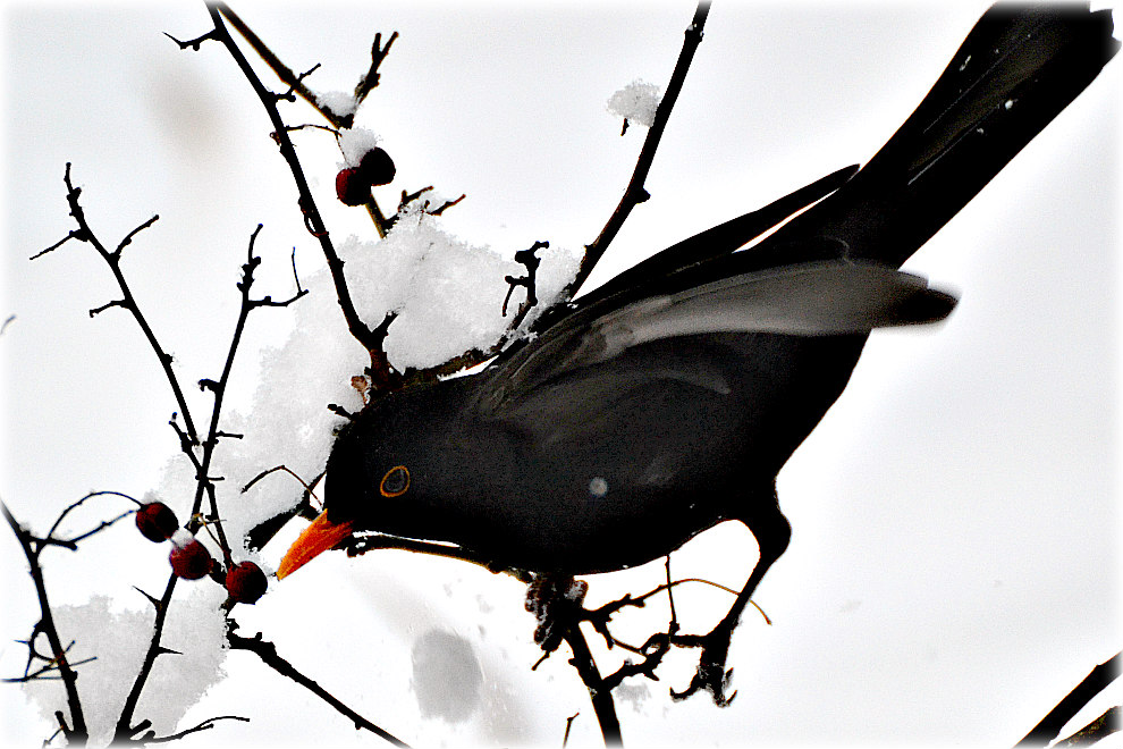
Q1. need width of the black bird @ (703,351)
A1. Side to side, the width of the black bird @ (703,351) is about 7.4 cm.

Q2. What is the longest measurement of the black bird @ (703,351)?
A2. Measured along its longest side, the black bird @ (703,351) is about 24.1 cm.

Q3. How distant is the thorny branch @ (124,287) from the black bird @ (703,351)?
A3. The thorny branch @ (124,287) lies at a distance from the black bird @ (703,351) of about 13.6 cm.

